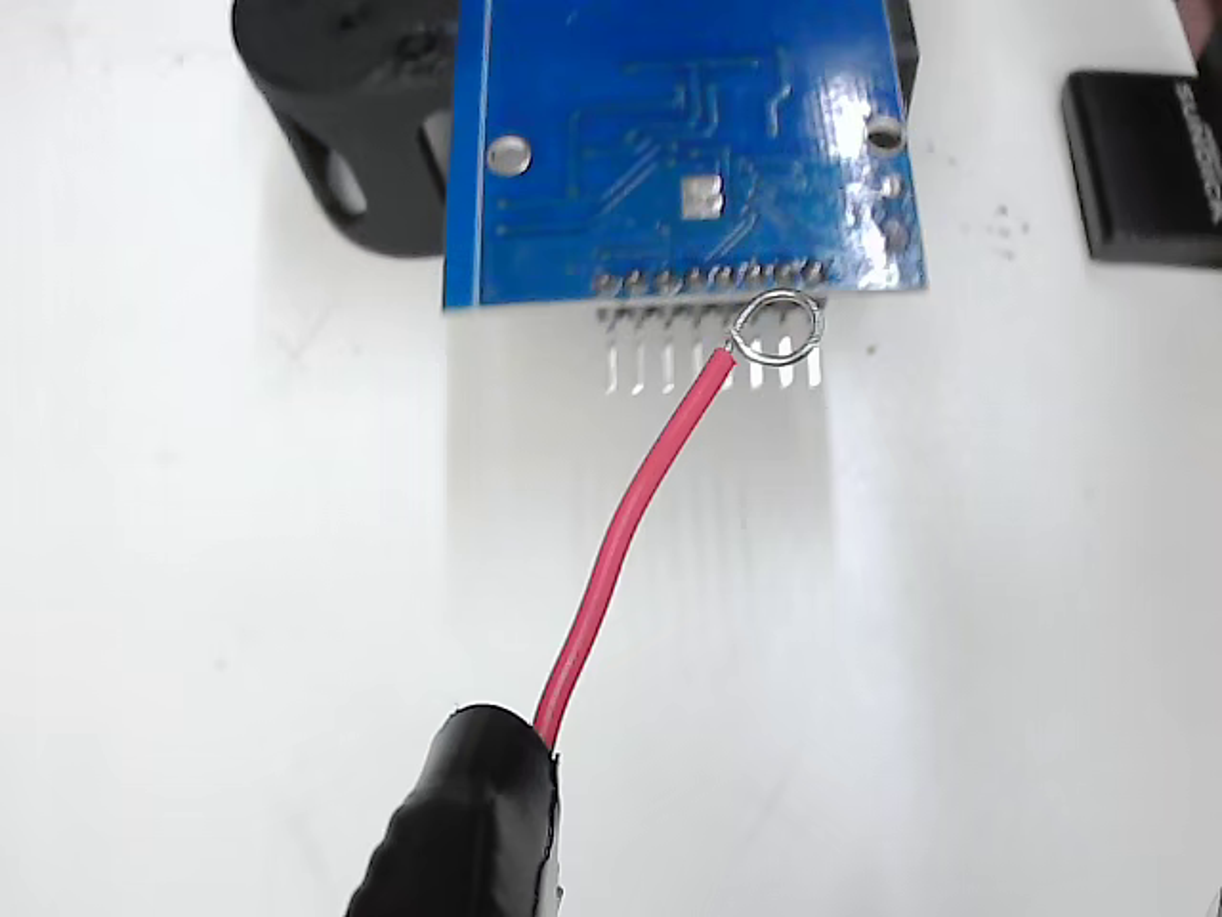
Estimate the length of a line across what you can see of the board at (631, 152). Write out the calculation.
Physical size ≈ 8.6 cm
Endpoints: (455, 152), (907, 152)
Size in the image = 907 - 455 = 452 px
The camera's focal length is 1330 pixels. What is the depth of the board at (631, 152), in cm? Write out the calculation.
Distance from the camera = focal length · physical size / size in the image = 1330 · 8.6 / 452 = 25.3 cm
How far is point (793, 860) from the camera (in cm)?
27.3
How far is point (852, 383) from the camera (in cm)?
30.7
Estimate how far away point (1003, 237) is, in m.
0.317
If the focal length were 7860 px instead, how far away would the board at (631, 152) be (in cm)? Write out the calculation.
Distance from the camera = focal length · physical size / size in the image = 7860 · 8.6 / 452 = 149.5 cm
